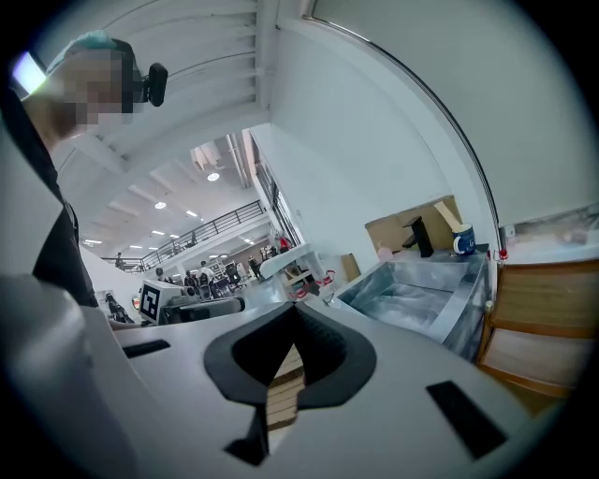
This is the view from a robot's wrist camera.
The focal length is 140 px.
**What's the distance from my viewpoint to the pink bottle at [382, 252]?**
Roughly 0.69 m.

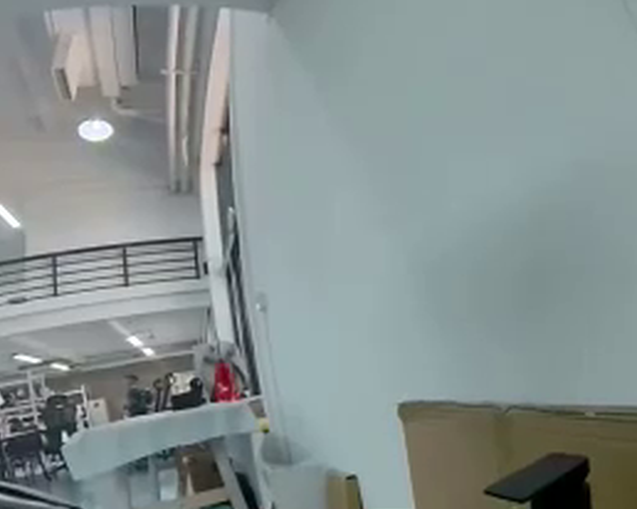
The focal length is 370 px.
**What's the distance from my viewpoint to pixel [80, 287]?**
Roughly 6.40 m.

